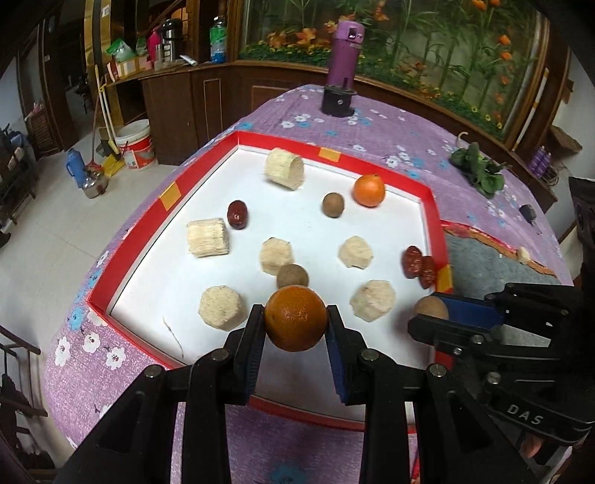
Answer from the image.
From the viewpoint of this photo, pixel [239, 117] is 125cm away.
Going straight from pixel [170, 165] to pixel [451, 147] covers 171cm.
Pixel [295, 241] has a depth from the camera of 19cm.
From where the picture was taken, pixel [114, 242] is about 17cm away.
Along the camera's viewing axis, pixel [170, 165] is 145cm out.
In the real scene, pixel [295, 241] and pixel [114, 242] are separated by 18cm, point to point.
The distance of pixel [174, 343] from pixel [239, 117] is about 147cm.
